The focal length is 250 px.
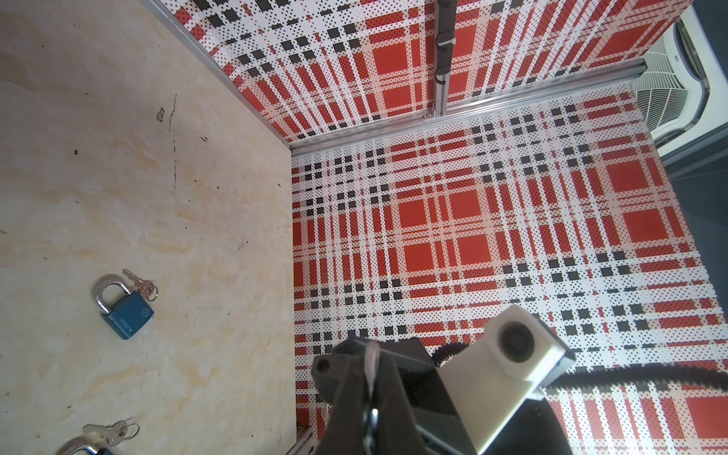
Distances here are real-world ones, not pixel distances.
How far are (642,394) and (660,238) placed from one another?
1.034ft

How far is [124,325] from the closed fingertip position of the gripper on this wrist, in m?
0.335

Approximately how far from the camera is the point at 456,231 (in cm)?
67.4

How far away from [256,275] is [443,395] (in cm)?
46.4

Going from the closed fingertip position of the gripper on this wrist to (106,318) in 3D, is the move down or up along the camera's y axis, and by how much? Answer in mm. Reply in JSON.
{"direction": "down", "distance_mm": 43}

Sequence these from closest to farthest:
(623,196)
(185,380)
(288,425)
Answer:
(185,380) < (288,425) < (623,196)

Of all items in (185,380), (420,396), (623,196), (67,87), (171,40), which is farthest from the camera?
(623,196)

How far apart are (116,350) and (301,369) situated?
1.576ft

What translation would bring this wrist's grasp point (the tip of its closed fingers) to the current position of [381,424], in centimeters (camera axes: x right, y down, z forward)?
(0.4, -0.5, -3.1)

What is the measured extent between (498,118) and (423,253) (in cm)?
41.2

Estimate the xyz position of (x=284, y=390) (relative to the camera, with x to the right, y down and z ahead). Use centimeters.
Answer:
(-18.9, 34.3, 56.7)

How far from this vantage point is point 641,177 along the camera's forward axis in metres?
0.604

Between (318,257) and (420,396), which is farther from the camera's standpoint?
(318,257)

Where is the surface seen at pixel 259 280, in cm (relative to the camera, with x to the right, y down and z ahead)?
(-23.2, 11.0, 54.1)

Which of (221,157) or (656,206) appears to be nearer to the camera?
(221,157)

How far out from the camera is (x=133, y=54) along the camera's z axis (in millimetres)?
348

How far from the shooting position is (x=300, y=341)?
2.319ft

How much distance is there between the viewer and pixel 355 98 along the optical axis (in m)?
0.672

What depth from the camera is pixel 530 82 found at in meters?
0.672

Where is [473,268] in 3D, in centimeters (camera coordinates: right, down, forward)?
(26.2, 10.2, 64.7)

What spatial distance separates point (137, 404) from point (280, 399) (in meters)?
0.310

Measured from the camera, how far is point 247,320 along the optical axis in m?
0.490

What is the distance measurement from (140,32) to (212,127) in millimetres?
143

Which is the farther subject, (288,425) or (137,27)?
(288,425)

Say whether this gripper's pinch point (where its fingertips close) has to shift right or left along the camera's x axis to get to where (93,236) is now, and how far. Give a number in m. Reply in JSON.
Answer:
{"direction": "left", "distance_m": 0.301}

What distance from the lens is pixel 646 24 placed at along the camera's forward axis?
1.772ft

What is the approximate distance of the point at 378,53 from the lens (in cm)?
55.3
